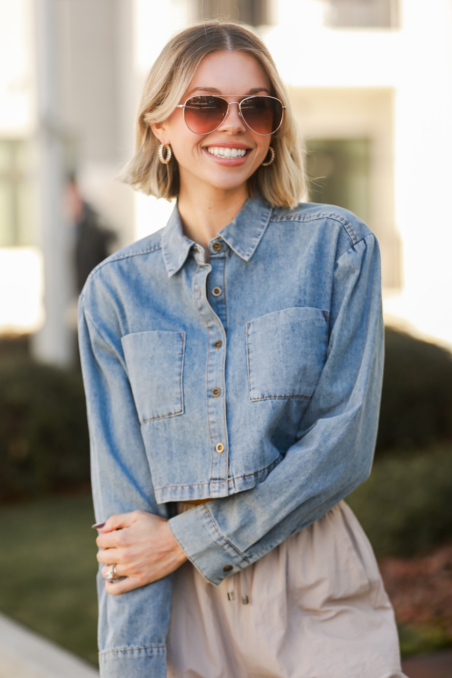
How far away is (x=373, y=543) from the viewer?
15.8ft

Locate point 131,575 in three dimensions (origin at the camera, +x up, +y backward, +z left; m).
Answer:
(-0.56, -1.99, 0.22)

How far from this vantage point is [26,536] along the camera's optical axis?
236 inches

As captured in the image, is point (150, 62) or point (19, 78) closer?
point (150, 62)

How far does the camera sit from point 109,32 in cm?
1590

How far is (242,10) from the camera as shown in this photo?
43.4ft

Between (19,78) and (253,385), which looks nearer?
(253,385)

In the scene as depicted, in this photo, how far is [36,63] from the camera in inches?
344

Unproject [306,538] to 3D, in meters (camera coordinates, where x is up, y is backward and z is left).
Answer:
(-0.48, -2.03, -0.20)

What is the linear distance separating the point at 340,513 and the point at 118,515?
0.55 meters

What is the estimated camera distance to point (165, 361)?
2.00 m

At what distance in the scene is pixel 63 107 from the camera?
16359 mm

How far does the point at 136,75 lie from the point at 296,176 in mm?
13495

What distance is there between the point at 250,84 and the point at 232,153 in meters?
0.17

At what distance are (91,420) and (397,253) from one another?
10644 millimetres

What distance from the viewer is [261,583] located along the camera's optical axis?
6.50ft

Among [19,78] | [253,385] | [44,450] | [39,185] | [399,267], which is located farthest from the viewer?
[19,78]

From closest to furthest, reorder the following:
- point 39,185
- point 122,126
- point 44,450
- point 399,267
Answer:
point 44,450 < point 39,185 < point 399,267 < point 122,126

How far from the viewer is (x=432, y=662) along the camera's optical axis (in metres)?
3.71

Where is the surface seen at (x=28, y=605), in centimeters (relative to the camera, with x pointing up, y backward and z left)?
(-151, -474, 112)

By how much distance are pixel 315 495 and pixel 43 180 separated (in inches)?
301

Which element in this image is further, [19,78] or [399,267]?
[19,78]

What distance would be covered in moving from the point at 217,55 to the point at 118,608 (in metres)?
1.33
